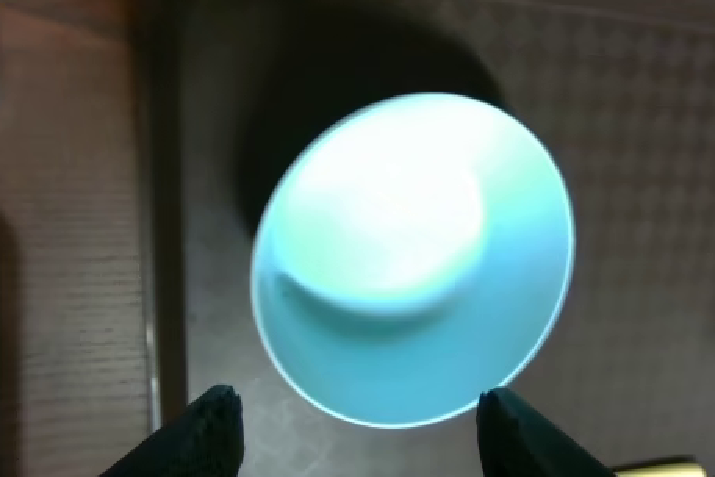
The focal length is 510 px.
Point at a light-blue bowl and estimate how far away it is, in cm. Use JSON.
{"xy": [391, 365], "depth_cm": 21.0}
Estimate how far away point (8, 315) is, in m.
0.184
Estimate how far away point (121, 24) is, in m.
0.173
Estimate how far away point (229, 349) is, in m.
0.211
